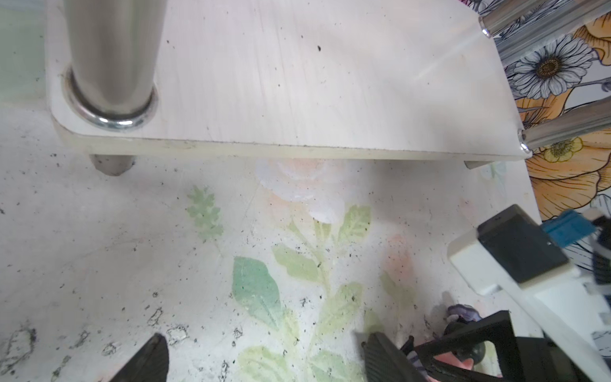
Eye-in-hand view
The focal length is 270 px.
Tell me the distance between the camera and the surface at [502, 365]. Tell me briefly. 211 mm or so.
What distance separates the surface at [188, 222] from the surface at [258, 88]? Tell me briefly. approx 88 mm
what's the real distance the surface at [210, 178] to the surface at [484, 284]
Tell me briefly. My estimate is 179 mm.
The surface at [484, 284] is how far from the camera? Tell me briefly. The camera is 170 mm from the surface at [484, 284].
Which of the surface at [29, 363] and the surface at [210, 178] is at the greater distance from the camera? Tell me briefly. The surface at [210, 178] sits farther back.
